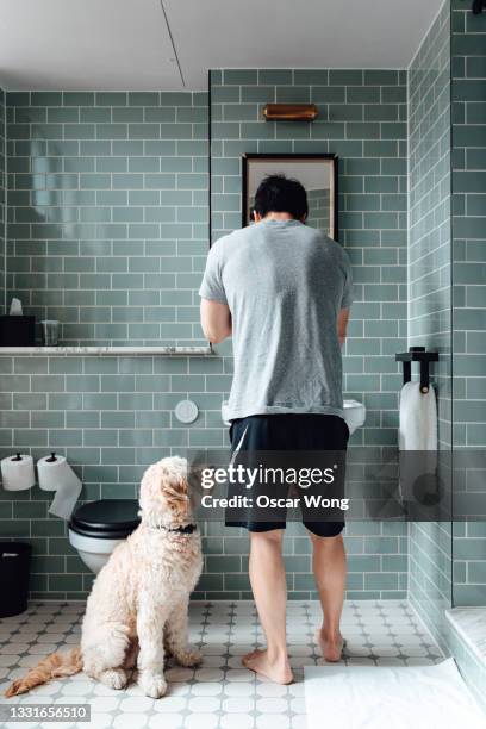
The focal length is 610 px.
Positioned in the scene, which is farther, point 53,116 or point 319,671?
point 53,116

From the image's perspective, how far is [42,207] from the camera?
2.90 meters

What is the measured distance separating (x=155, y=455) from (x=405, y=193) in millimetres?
1640

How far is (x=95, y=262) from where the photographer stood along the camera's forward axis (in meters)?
2.91

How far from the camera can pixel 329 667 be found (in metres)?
2.10

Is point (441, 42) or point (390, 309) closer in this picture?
point (441, 42)

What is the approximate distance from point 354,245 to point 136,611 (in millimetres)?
1747

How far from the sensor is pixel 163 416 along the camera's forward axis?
2.80 m

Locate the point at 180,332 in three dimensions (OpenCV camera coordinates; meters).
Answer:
(-0.30, -0.15, 2.91)

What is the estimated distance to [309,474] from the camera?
6.65ft

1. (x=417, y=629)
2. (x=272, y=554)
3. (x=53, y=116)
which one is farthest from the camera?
(x=53, y=116)

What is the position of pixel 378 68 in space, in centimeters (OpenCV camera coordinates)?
(60, -132, 273)

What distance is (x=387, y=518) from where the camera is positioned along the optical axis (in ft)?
8.79

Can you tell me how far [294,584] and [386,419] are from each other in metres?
0.84

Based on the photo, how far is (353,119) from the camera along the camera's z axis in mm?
2732

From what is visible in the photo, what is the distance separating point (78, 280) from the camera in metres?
2.91

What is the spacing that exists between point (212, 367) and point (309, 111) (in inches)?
47.5

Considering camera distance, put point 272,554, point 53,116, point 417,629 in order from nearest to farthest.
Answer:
1. point 272,554
2. point 417,629
3. point 53,116

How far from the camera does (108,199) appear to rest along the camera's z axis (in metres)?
2.91

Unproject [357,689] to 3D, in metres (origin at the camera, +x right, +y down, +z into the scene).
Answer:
(0.37, 1.04, 1.96)

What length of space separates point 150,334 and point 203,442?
0.58 m

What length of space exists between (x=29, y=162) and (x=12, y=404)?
115cm

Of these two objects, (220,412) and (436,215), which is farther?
(220,412)
